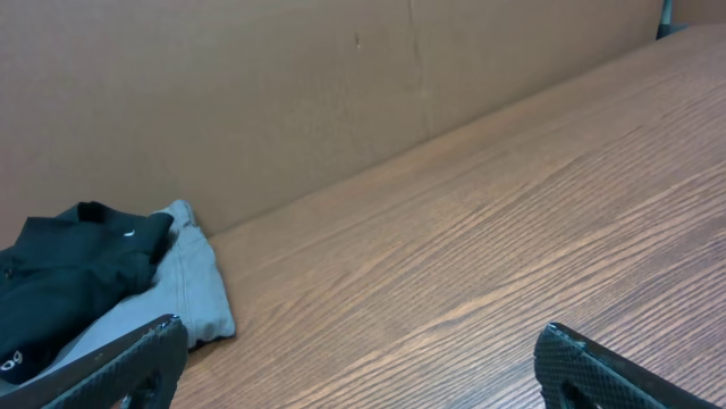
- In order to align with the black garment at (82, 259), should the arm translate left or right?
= left
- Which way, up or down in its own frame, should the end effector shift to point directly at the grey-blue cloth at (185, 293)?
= down
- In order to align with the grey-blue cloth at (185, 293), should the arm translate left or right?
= left
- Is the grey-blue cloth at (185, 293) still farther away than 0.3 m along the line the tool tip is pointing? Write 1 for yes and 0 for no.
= 0
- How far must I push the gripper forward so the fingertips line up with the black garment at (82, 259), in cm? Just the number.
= 24.5
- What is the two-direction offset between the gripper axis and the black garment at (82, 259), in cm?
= 29.4 to the left, 14.6 down
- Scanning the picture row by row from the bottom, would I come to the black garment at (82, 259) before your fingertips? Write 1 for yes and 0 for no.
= 0
